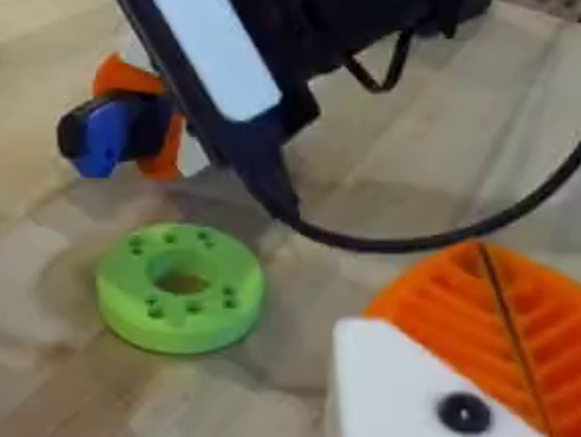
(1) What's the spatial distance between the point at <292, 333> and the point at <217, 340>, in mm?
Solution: about 46 mm
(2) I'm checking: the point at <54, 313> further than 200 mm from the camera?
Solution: yes
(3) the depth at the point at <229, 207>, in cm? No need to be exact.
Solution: about 49 cm
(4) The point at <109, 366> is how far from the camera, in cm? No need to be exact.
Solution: about 36 cm
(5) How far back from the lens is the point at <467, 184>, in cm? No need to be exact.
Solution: about 55 cm
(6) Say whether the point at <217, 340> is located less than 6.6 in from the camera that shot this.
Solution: no
